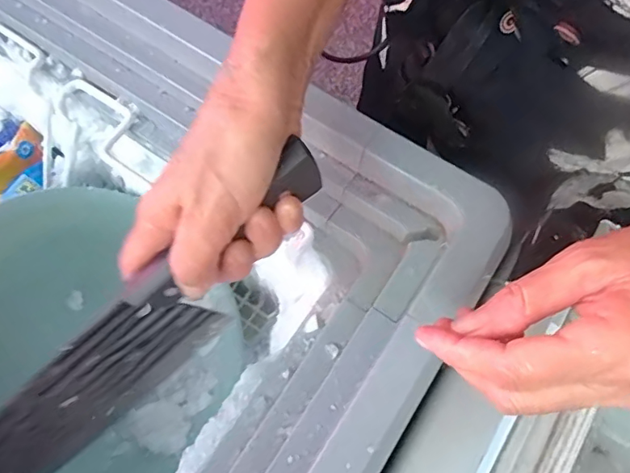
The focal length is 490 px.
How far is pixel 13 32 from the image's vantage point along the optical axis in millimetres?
406

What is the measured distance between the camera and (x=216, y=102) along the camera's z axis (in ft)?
0.760

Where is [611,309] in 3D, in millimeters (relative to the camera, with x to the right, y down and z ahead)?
(110, 27, 184)

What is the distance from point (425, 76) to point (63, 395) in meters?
0.311

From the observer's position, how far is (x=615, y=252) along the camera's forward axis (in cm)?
19.8

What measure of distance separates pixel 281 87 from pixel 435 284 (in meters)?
0.137

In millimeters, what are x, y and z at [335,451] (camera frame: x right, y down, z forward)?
(10, 108, 243)

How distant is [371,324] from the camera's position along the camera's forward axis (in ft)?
0.976

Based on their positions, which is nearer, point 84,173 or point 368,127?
point 368,127

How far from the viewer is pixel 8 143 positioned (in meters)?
0.501

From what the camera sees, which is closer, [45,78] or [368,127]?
[368,127]

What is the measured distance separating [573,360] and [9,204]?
40.4cm

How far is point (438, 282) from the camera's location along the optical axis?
28.1 centimetres

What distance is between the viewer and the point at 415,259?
31.3cm

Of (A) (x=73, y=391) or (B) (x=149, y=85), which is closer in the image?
(A) (x=73, y=391)

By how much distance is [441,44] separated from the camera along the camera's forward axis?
0.328 metres

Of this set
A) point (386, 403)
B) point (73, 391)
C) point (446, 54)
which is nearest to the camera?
point (386, 403)

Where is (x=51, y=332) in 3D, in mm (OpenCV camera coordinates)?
(-259, 94, 476)

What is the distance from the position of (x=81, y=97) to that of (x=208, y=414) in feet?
1.062

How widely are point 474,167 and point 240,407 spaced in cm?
23.0

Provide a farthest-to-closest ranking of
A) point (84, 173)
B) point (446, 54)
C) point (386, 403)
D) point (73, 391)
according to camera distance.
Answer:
point (84, 173) > point (446, 54) > point (73, 391) > point (386, 403)

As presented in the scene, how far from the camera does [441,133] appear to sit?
352 mm

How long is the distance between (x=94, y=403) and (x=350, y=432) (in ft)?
0.571
